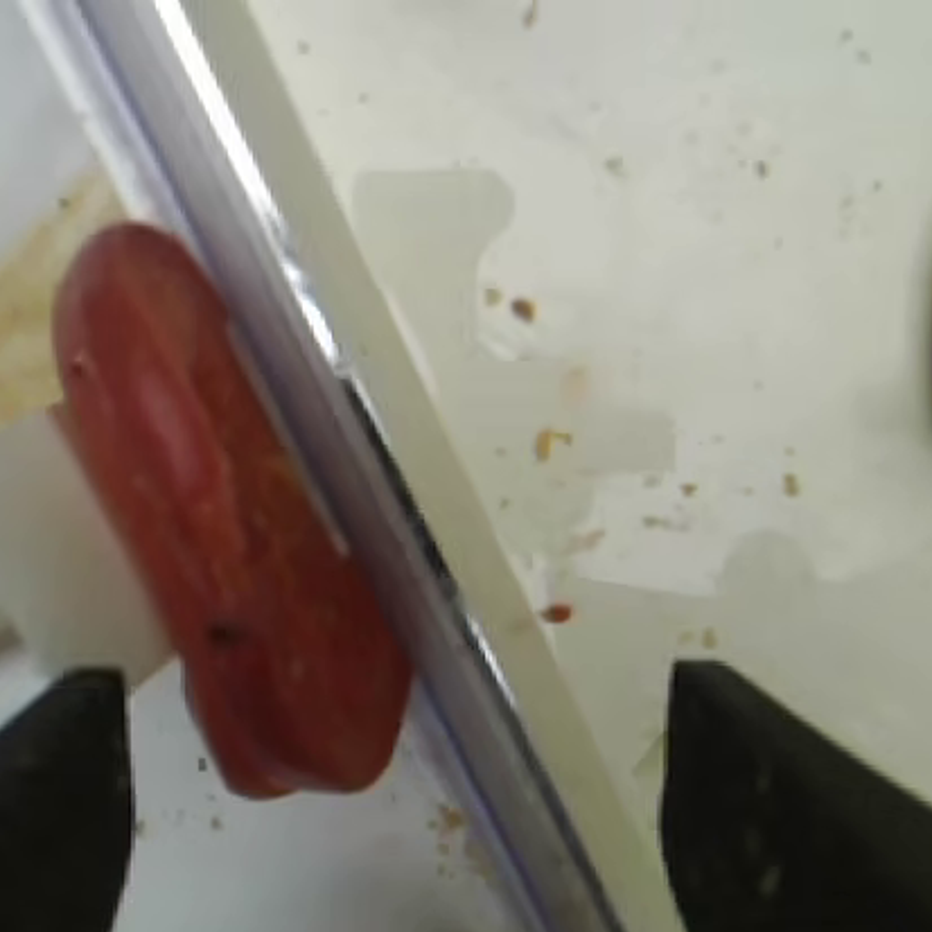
- For a 10 mm opening, is the tomato slices narrow enough?
[A] No
[B] Yes
- A
- distance camera the tomato slices
[A] 148 mm
[B] 95 mm
- A
- how big is the tomato slices lengthwise
[A] 86 mm
[B] 187 mm
- A
